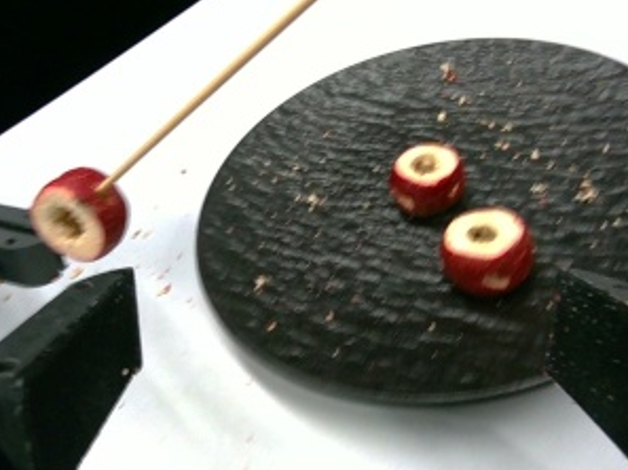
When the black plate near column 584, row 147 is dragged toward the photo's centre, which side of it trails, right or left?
Right
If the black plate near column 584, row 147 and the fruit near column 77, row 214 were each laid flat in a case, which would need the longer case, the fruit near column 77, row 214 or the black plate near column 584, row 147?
The black plate
